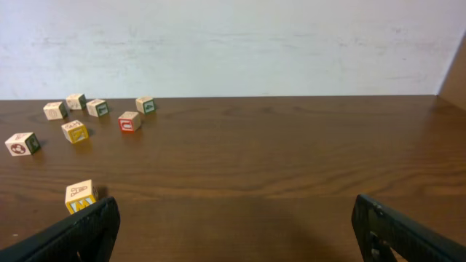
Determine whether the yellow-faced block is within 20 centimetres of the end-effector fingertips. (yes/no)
no
